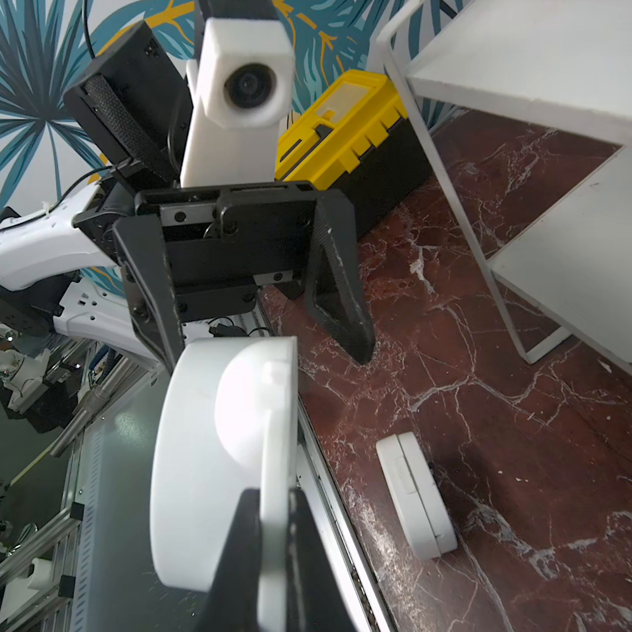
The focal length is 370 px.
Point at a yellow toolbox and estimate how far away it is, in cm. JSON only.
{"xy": [350, 148], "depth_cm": 55.9}
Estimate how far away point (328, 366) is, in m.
0.567
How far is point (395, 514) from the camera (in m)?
0.405
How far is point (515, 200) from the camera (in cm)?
51.4
